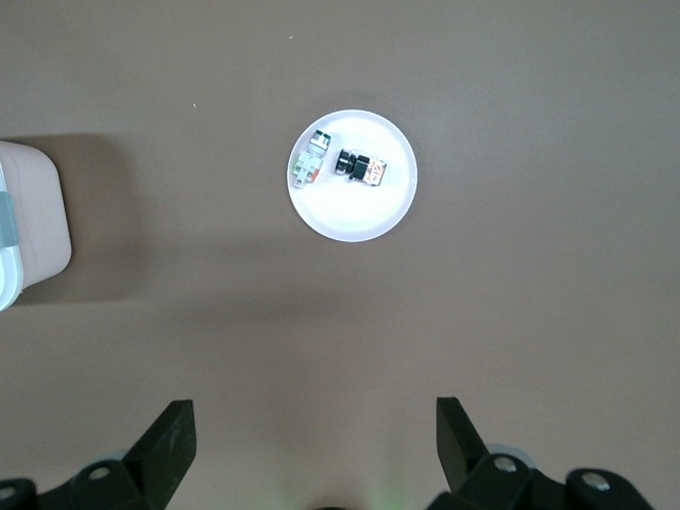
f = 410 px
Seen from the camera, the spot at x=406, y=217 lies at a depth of 60.8 cm.
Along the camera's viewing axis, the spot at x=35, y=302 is 66.0 cm out.
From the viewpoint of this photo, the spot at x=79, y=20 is 57.7 cm away.
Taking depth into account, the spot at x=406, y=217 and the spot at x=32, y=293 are 60.8 cm apart.
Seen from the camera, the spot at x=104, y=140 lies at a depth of 60.7 cm.
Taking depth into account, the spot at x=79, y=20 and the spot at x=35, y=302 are 43.5 cm apart.
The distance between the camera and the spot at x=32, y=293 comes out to 65.7 cm.
